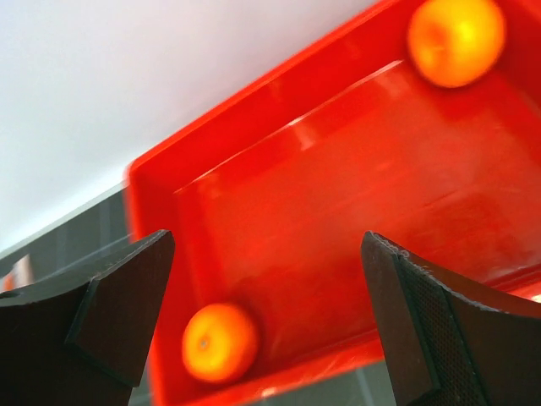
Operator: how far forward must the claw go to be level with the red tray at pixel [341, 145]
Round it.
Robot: 21 cm.
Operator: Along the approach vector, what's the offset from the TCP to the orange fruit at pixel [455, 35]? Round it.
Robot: 21 cm.
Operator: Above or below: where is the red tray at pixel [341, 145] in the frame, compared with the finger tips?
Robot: Above.
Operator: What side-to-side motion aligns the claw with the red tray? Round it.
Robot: Right by 8 cm.
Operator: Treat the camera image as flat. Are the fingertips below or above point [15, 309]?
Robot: Above.
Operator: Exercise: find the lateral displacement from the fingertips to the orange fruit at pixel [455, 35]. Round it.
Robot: Right by 16 cm.
